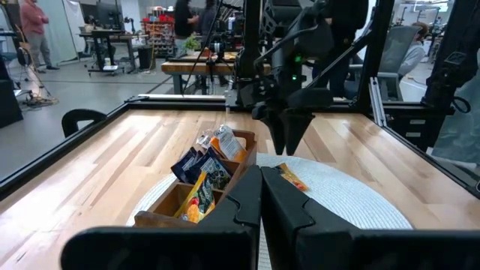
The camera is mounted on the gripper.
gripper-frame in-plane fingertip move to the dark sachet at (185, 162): 87 millimeters to the left / 88 millimeters down.
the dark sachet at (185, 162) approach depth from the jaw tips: 201 millimeters.
